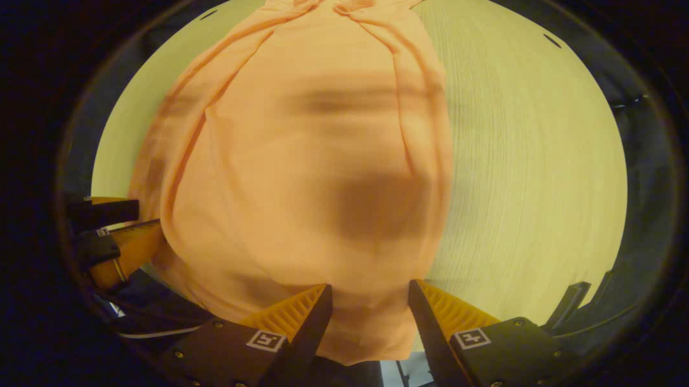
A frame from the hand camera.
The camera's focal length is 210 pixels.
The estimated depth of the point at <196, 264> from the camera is 13.8 cm.
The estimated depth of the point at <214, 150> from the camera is 13.5 cm.
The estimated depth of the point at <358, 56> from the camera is 12.7 cm.
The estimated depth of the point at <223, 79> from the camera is 13.6 cm.
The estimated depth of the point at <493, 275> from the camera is 10.9 cm.
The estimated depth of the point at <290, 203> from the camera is 12.8 cm.
